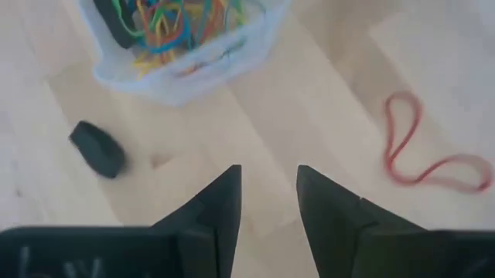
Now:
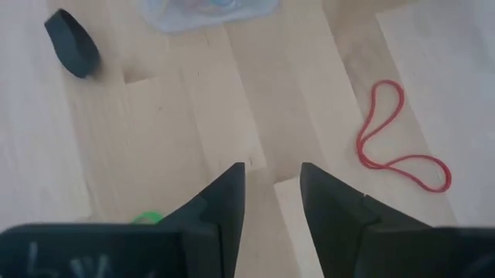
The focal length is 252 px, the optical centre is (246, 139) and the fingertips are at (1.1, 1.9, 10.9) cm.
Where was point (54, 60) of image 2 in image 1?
[84, 166]
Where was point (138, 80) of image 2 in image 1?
[165, 163]
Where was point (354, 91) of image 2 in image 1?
[369, 114]
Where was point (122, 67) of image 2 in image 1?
[148, 157]
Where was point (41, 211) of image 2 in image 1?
out of view
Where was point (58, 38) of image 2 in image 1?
[84, 148]
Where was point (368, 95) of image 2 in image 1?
[383, 114]
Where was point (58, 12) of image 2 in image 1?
[78, 125]
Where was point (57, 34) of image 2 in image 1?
[83, 146]
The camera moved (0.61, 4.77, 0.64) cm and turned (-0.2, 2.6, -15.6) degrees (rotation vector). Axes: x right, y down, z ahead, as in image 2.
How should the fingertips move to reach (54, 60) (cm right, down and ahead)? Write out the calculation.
In image 1: (84, 166)
Lens distortion: small
Corrected for the turn = (84, 166) rotated by (0.2, -2.6, 15.6) degrees = (66, 118)
Shift in y = 118 - 60 = 58 px
Pixels from centre = 118 - 139 = -21 px
Depth = (focal length * move down - pixels from centre * move ahead) / shift = (252 * 4.77 - (-21) * 0.64) / 58 = (1202.04 - (-13.44)) / 58 = 1215.48 / 58 = 21.0 cm
Right of the camera ≈ -16.3 cm
Down from the camera ≈ -6.7 cm
Offset = (right, down, depth) - fingertips = (-16.3, -6.7, 21.0) - (1.1, 1.9, 10.9) = (-17.4, -8.6, 10.1) cm
Is that point where the fingertips would close? no
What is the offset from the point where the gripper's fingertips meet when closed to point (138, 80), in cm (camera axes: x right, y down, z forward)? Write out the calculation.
In image 1: (165, 163)
Lens distortion: small
Corrected for the turn = (165, 163) rotated by (0.2, -2.6, 15.6) degrees = (149, 138)
Shift in y = 138 - 80 = 58 px
Pixels from centre = 138 - 139 = -1 px
Depth = (focal length * move down - pixels from centre * move ahead) / shift = (252 * 4.77 - (-1) * 0.64) / 58 = (1202.04 - (-0.64)) / 58 = 1202.68 / 58 = 20.7 cm
Right of the camera = (x - centre x) * depth / focal length = (138 - 246) * 20.7 / 252 = -8.9 cm
Down from the camera = (y - centre y) * depth / focal length = (80 - 139) * 20.7 / 252 = -4.8 cm
Offset = (right, down, depth) - fingertips = (-8.9, -4.8, 20.7) - (1.1, 1.9, 10.9) = (-10.0, -6.7, 9.8) cm
Is that point where the fingertips would close? no
